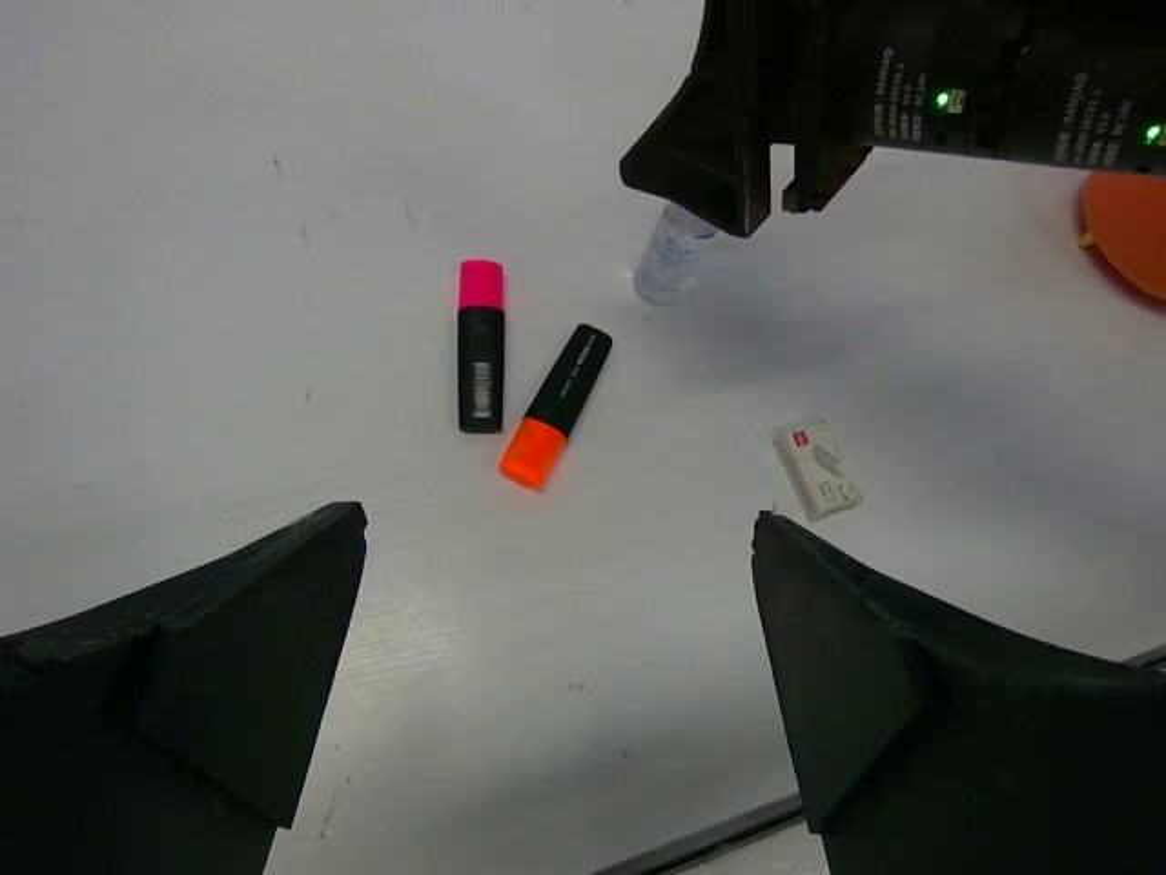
the pink-capped highlighter at (483, 283) width, estimated (centimeters):
2.5
